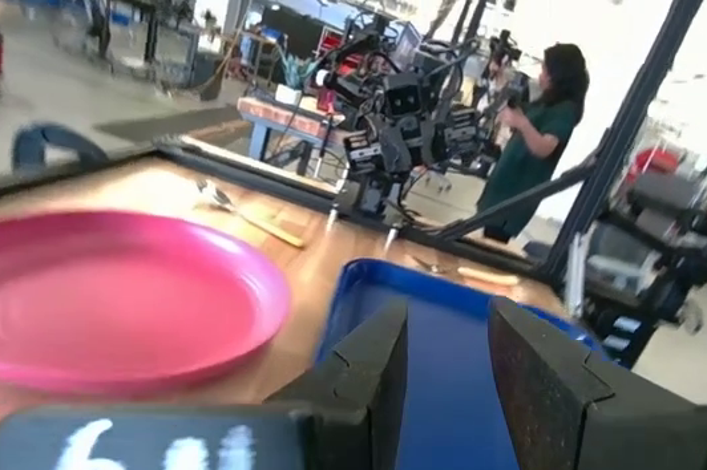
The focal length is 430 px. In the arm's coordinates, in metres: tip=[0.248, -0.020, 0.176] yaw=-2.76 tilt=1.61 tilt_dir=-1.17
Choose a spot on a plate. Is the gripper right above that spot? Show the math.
Plate: at (137, 300)
Spot straight below the gripper: below the picture
Gap right in the picture ≈ -0.205 m
Gap up in the picture ≈ 0.247 m
Picture right, in the arm's axes = (cos(yaw), sin(yaw)) = (cos(-2.76), sin(-2.76)) = (-0.928, -0.372)
Picture up, in the arm's axes = (-sin(yaw), cos(yaw)) = (0.372, -0.928)
Move = gap right · picture right + gap up · picture up = -0.205 · (-0.928, -0.372) + 0.247 · (0.372, -0.928) = (0.282, -0.153) m
Target = tip + move = (0.248, -0.020) + (0.282, -0.153) = (0.530, -0.173) m
Length of the move = √(0.282² + (-0.153)²) = 0.321 m
Lined up (within 0.02 m)? 0.321 ≥ 0.02, so no
